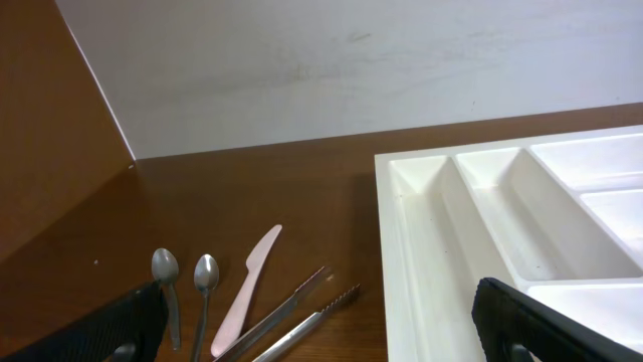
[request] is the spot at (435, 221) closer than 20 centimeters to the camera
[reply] no
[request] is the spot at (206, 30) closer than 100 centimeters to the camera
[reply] yes
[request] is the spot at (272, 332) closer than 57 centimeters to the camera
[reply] yes
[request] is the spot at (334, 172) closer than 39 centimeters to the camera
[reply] no
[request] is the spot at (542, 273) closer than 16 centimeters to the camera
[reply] no
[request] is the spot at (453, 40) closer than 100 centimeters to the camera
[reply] yes
